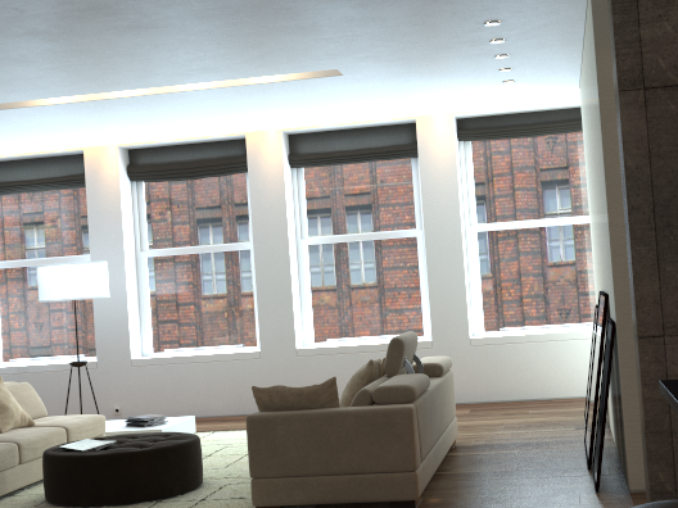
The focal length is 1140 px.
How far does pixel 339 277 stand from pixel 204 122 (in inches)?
92.7

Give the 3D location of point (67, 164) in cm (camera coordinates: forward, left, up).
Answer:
(1292, 305, 101)

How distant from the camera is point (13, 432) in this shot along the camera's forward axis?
8.58 metres

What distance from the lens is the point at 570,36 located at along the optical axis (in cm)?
817

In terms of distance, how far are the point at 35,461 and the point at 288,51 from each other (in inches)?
137

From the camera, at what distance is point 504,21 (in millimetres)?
7537

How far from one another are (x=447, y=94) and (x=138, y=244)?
4.24 metres

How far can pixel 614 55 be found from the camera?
15.3ft

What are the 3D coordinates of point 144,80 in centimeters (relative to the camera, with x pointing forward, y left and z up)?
(878, 149, 134)

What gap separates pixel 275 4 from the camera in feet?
22.0

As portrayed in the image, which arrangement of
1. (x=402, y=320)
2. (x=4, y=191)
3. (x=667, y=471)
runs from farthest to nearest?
(x=4, y=191) > (x=402, y=320) > (x=667, y=471)

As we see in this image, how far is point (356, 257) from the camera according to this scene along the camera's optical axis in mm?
12318

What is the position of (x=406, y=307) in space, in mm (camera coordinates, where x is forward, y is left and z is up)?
(12207, -725, -571)

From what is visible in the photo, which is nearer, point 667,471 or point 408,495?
point 667,471

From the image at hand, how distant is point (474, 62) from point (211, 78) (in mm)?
2068

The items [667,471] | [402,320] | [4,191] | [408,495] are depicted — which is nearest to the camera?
[667,471]

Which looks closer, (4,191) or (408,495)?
(408,495)

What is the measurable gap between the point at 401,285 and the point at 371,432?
18.5ft

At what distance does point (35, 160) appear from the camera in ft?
42.6

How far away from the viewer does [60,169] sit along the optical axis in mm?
12929

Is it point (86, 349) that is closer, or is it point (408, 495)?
point (408, 495)

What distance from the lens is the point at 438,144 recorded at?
11822mm

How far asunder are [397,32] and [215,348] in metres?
5.82
